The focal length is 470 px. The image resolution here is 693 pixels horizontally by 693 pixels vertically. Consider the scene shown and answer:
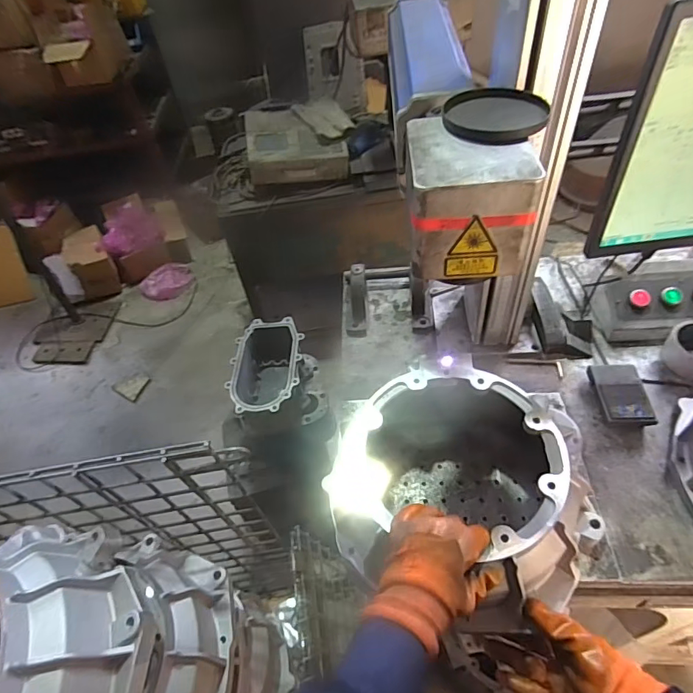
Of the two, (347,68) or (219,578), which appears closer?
(219,578)

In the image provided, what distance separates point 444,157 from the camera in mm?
385

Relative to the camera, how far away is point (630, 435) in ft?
2.267

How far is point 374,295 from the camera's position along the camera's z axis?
92.6 centimetres

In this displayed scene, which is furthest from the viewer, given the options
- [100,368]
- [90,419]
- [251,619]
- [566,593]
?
[100,368]

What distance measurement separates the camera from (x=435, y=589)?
1.379ft

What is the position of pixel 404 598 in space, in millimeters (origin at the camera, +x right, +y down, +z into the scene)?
(50, 220, 412)

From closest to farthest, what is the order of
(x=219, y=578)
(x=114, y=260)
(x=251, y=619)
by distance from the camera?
(x=219, y=578) < (x=251, y=619) < (x=114, y=260)

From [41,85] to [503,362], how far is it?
7.485ft

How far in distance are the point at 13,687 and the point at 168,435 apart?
1323 mm

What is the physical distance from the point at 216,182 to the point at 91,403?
3.193 feet

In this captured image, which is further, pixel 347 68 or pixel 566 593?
pixel 347 68

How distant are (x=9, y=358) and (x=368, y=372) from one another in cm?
189.4

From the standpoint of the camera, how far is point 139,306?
2.141 m

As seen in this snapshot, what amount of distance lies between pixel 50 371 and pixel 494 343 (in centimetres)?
189.2

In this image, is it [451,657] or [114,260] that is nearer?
[451,657]

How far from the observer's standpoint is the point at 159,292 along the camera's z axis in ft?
7.084

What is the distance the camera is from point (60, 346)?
6.542 ft

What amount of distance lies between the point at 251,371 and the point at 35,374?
1.323m

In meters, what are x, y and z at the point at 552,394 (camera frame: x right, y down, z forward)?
(0.318, 0.075, 0.732)

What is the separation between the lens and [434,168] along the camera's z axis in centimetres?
37.5

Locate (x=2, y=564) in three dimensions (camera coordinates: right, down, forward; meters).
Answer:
(-0.389, 0.246, 0.521)

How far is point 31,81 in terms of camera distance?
6.390ft
